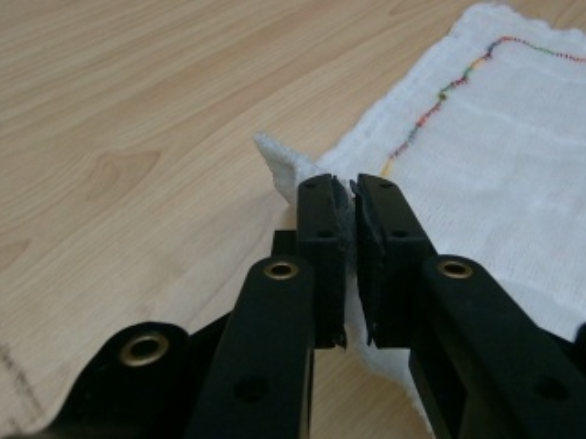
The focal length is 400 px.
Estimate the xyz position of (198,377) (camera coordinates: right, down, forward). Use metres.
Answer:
(-0.016, 0.026, 0.067)

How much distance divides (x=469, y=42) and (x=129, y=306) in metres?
0.242

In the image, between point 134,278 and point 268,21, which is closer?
point 134,278

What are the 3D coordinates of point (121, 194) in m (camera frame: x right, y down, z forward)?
(-0.077, -0.011, 0.185)

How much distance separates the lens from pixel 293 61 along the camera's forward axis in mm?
230

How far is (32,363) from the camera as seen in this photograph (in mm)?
149

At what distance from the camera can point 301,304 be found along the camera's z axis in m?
0.066

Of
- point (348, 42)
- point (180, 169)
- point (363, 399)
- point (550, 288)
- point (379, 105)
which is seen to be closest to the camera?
point (363, 399)

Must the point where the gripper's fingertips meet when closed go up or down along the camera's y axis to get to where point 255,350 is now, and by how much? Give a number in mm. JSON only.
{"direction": "down", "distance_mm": 23}

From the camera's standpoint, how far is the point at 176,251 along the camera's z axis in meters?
0.171

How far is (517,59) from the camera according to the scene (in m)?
0.236

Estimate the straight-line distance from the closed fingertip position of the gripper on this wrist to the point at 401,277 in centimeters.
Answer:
3.3

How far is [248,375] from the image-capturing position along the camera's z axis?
2.09 inches

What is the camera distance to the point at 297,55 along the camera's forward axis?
232 mm

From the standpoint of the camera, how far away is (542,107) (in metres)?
0.216

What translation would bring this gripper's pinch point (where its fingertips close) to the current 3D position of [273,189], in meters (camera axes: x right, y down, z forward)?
(-0.020, -0.010, 0.080)

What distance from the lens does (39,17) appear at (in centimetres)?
24.4

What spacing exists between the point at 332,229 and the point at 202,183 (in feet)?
0.388

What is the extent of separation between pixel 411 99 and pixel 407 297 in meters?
0.164

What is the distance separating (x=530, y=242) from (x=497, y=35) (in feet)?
0.490

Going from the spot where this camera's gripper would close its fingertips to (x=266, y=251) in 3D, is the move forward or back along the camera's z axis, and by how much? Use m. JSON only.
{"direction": "forward", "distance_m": 0.064}

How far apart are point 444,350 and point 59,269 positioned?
15.8 cm

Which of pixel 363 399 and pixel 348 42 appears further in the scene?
pixel 348 42

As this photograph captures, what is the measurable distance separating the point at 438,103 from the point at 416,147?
36 mm

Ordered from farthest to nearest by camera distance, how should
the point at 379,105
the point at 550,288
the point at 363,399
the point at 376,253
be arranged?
the point at 379,105
the point at 550,288
the point at 363,399
the point at 376,253

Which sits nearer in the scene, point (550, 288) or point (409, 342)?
point (409, 342)

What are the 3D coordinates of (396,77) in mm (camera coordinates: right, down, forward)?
(60, -82, 225)
